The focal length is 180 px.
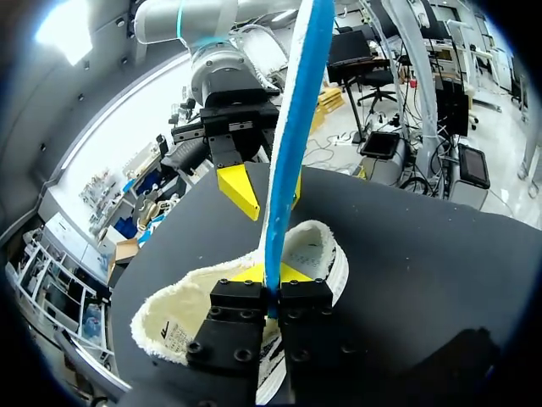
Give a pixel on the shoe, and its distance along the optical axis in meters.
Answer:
[168, 317], 0.088 meters

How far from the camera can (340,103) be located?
7.657ft

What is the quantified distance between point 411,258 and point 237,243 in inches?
9.24

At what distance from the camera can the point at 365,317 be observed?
120mm

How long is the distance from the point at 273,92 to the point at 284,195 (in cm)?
20.6

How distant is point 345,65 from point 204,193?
53.67 inches

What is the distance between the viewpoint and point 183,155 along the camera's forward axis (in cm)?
104.9

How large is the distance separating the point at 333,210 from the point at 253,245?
4.74 inches

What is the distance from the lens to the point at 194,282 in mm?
106

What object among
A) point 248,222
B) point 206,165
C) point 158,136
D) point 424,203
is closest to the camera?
point 424,203

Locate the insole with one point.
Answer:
(293, 135)

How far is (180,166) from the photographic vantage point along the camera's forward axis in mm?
1079

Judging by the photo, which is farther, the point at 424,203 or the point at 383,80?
the point at 383,80

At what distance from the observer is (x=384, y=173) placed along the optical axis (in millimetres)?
847

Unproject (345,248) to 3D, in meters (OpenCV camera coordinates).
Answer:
(0.080, 0.054, 0.182)

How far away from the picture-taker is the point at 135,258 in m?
0.438

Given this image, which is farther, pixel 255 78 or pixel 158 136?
pixel 158 136

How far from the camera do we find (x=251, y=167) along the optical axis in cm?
42.4

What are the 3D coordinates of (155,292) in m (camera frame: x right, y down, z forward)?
(-0.244, 0.194, 0.276)
